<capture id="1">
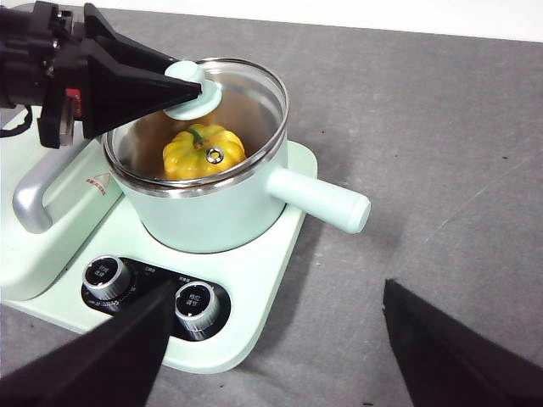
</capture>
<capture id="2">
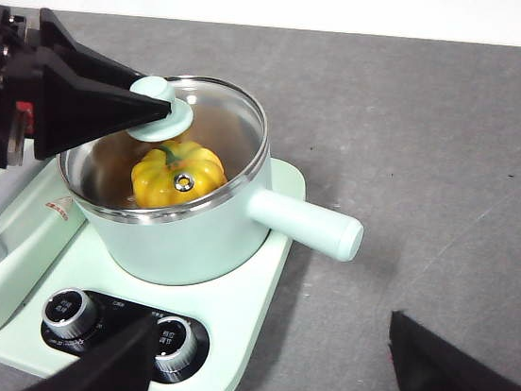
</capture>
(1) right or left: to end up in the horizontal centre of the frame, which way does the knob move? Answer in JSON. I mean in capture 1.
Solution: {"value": "right"}
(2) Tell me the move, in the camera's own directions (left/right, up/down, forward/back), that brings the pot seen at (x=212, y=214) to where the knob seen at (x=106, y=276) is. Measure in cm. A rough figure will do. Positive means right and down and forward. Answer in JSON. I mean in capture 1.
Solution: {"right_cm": -9, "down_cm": 5, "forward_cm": 1}
